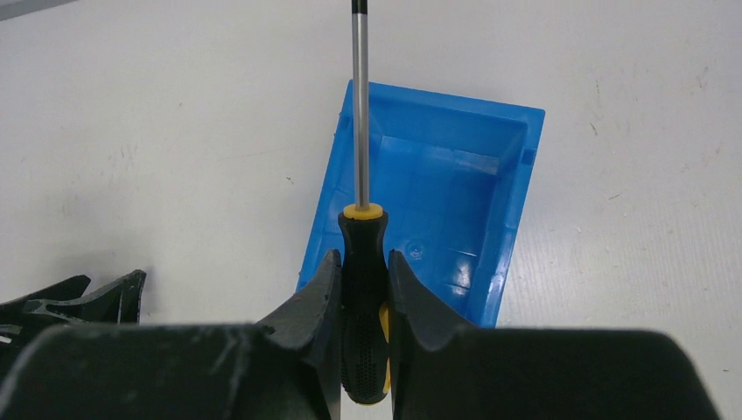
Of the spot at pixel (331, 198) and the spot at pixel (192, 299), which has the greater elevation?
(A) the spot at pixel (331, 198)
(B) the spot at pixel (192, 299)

A

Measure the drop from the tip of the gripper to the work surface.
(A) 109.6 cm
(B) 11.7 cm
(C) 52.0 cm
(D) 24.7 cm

D

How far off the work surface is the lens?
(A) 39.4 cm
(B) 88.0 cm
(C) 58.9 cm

A

